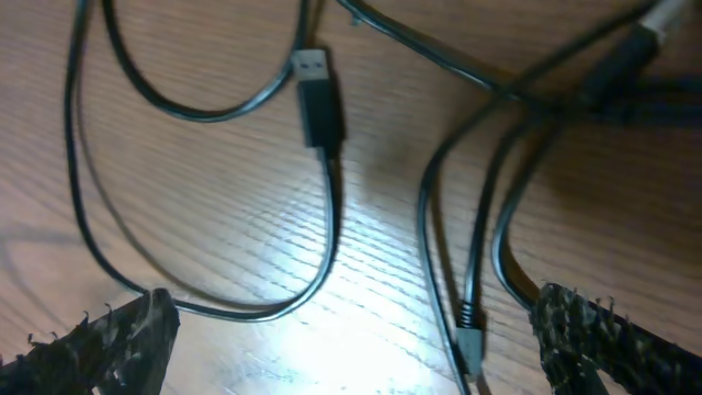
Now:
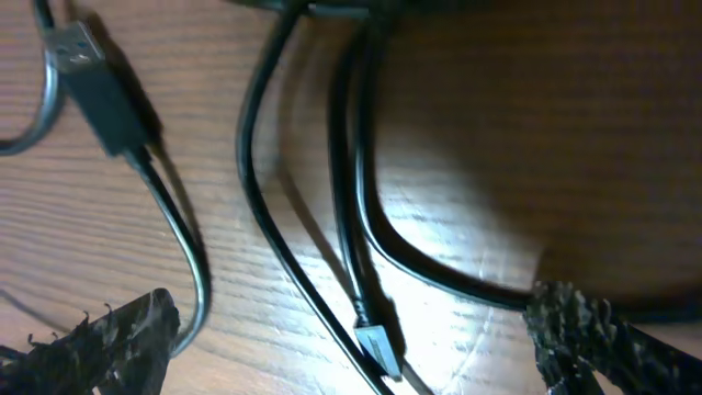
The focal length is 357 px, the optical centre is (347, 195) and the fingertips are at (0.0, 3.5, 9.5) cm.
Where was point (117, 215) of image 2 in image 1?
[272, 192]
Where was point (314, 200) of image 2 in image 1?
[451, 221]
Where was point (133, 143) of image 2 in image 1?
[327, 143]
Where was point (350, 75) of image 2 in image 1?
[513, 143]
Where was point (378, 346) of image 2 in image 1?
[470, 346]
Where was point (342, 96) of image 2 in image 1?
[502, 156]
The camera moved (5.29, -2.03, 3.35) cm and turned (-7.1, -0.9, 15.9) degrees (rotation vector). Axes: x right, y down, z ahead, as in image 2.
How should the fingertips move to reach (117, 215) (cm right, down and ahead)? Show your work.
Same point in image 1: (272, 192)
Lens distortion: small
With the camera's turn undone = (272, 192) rotated by (7.1, 0.9, -15.9) degrees = (273, 168)
Parallax in x = 273 - 117 = 156 px
Pixels from centre = 273 - 347 = -74 px
Depth = (focal length × move right - pixels from centre × move ahead) / parallax = (357 × 5.29 - (-74) × 3.35) / 156 = (1888.53 - (-247.9)) / 156 = 2136.43 / 156 = 13.7 cm
Right of the camera = (x - centre x) × depth / focal length = (117 - 347) × 13.7 / 357 = -8.8 cm
Down from the camera = (y - centre y) × depth / focal length = (215 - 195) × 13.7 / 357 = 0.8 cm
Offset = (right, down, depth) - fingertips = (-8.8, 0.8, 13.7) - (0.0, 3.5, 9.5) = (-8.8, -2.7, 4.2) cm
Would the fingertips close on that exact spot? no
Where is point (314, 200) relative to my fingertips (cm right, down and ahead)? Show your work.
Same point in image 1: (451, 221)
Lens distortion: small
With the camera's turn undone = (451, 221) rotated by (7.1, 0.9, -15.9) degrees = (454, 147)
Parallax in x = 454 - 314 = 140 px
Pixels from centre = 454 - 347 = 107 px
Depth = (focal length × move right - pixels from centre × move ahead) / parallax = (357 × 5.29 - 107 × 3.35) / 140 = (1888.53 - 358.45) / 140 = 1530.08 / 140 = 10.9 cm
Right of the camera = (x - centre x) × depth / focal length = (314 - 347) × 10.9 / 357 = -1.0 cm
Down from the camera = (y - centre y) × depth / focal length = (200 - 195) × 10.9 / 357 = 0.2 cm
Offset = (right, down, depth) - fingertips = (-1.0, 0.2, 10.9) - (0.0, 3.5, 9.5) = (-1.0, -3.3, 1.4) cm
Would the fingertips close on that exact spot? no
